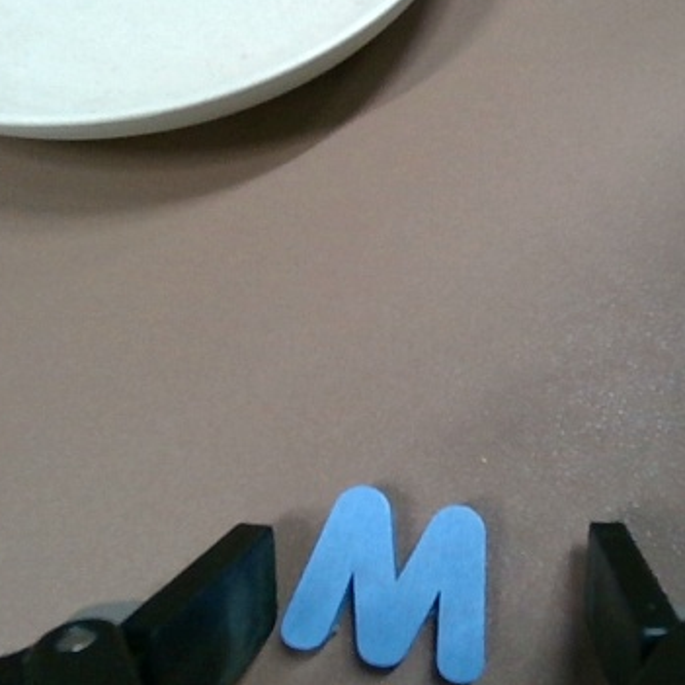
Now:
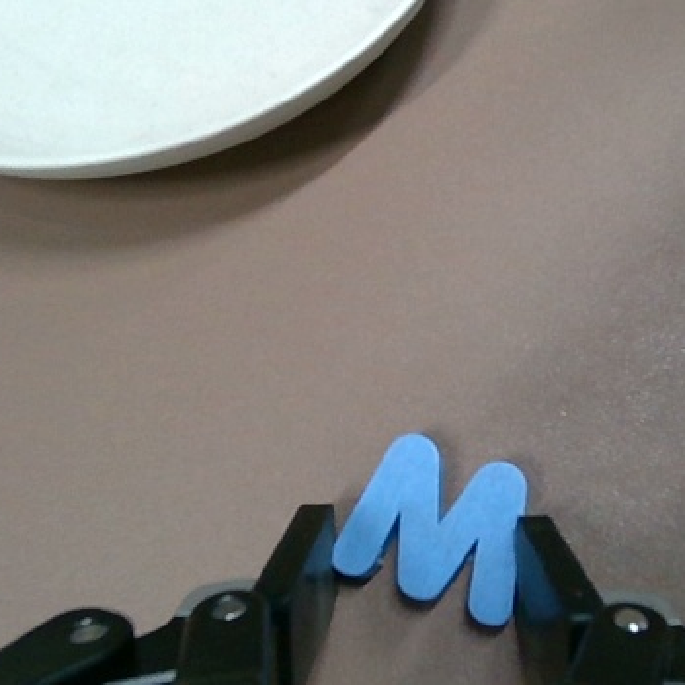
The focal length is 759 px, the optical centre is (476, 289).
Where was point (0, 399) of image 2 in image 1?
out of view
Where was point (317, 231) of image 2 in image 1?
[261, 228]
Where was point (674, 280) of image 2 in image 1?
[623, 335]
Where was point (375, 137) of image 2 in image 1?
[339, 138]
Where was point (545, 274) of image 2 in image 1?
[491, 309]
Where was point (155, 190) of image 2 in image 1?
[99, 159]
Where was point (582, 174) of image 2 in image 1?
[547, 209]
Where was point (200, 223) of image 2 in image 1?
[140, 201]
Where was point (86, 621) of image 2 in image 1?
on the gripper
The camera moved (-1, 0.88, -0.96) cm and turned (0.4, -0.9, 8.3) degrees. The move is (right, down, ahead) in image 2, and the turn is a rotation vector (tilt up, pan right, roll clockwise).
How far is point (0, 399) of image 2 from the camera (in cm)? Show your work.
In image 1: out of view, so can't triangulate
Estimated depth ≈ 17.9 cm
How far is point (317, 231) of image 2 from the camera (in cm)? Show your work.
In image 1: (261, 228)
Lens distortion: small
Without the rotation = (261, 228) rotated by (-0.4, 0.9, -8.3) degrees = (268, 264)
Parallax in x = 268 − 317 = -49 px
Pixels from centre = 268 − 476 = -208 px
Depth = (focal length × move right − pixels from centre × move ahead) ÷ parallax = (759 × (-1) − (-208) × (-0.96)) ÷ (-49) = (-759 − 199.68) ÷ (-49) = -958.68 ÷ (-49) = 19.6 cm
